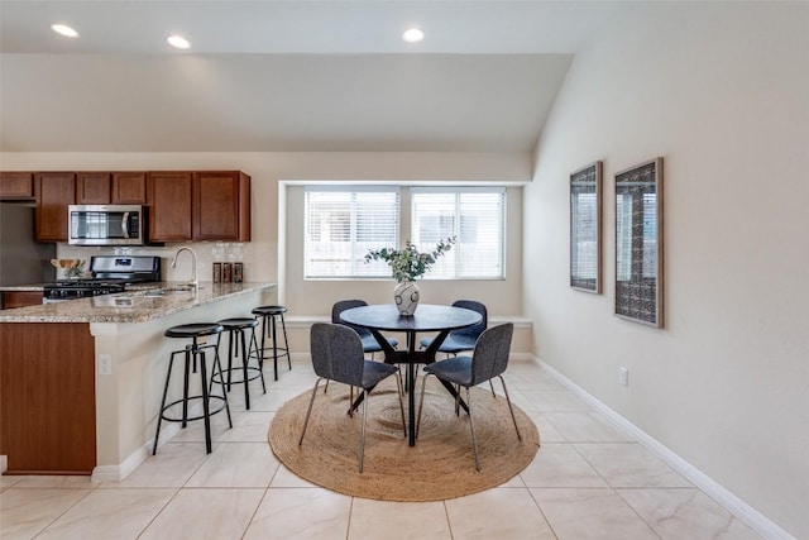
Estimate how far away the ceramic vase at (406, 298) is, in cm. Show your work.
Opposite edges: (406, 280), (406, 316)
Actual size ~ 27.4 cm
Apparent size = 316 - 280 = 36 px
Focal length ~ 370 px
Distance = focal length * actual size / apparent size = 370 * 27.4 / 36 = 281.6 cm
